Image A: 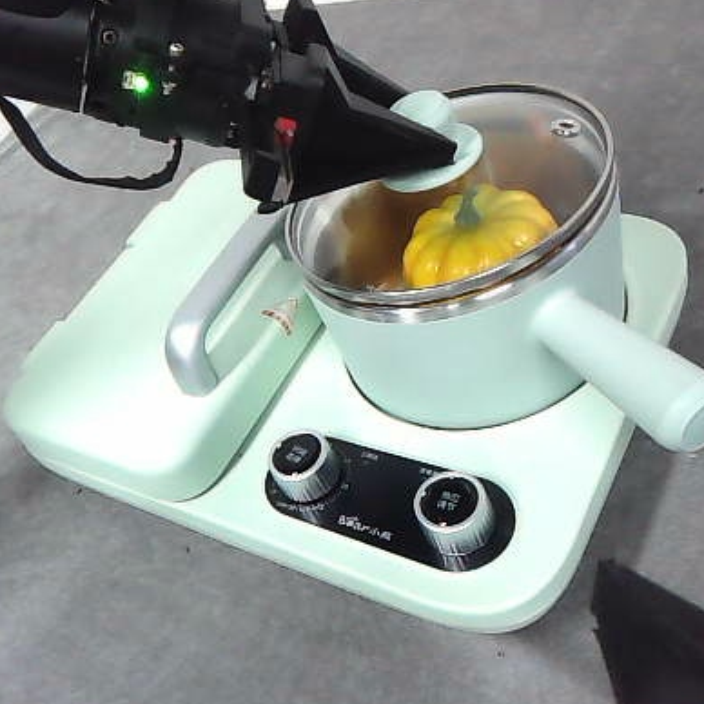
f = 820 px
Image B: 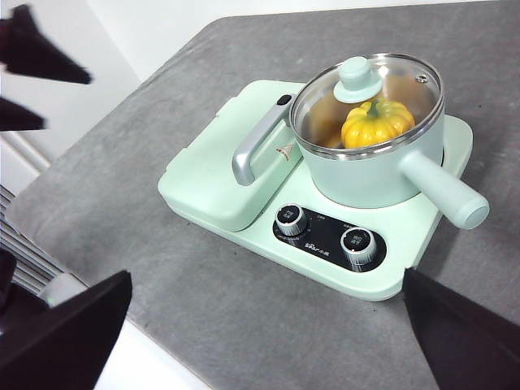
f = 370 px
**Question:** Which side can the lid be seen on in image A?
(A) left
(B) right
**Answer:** B

